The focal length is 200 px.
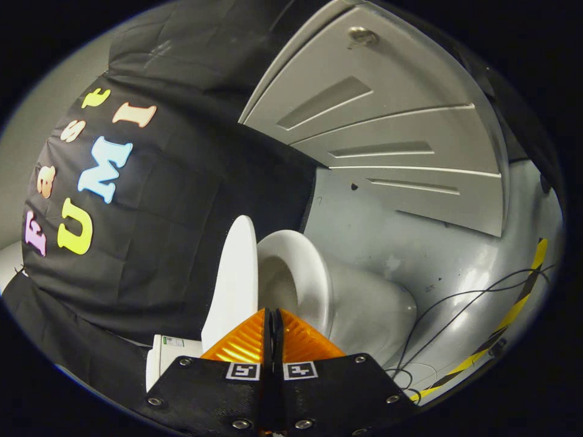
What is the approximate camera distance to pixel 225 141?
3.413 feet

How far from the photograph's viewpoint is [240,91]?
2.515 feet

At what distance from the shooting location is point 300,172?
1301 mm

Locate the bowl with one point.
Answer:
(300,273)

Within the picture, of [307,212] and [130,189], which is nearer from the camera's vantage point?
[130,189]

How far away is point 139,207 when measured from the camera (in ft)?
2.699

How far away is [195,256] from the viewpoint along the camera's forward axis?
3.160ft

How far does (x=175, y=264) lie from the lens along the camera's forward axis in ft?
2.985

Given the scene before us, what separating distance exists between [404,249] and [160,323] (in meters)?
1.328

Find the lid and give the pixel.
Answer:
(232, 279)

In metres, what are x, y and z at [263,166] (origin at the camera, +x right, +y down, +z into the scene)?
(-0.167, -0.364, 1.165)

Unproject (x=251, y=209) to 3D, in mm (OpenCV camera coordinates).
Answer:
(-230, -59, 1124)

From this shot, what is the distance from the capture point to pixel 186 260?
940 mm

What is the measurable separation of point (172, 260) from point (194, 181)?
1.658 feet

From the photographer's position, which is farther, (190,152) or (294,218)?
(294,218)

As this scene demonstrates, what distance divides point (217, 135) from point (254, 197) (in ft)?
1.601

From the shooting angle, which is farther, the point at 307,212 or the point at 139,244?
the point at 307,212

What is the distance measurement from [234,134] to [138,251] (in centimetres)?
95.1

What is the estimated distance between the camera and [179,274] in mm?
915
